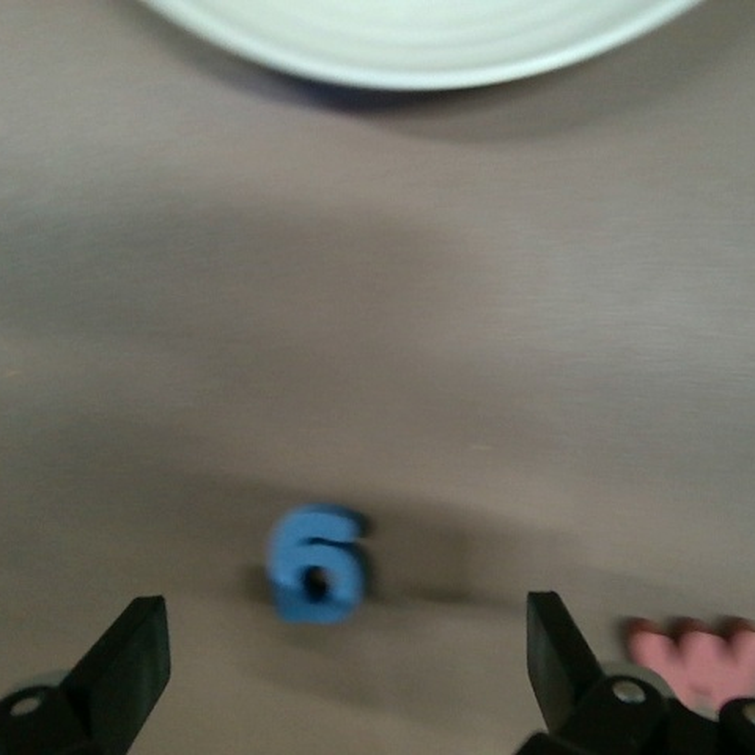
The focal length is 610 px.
Q: Based on the wrist camera image, which vertical direction must the end effector shift to point directly at the plate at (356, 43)?
[1] up [2] down
[1] up
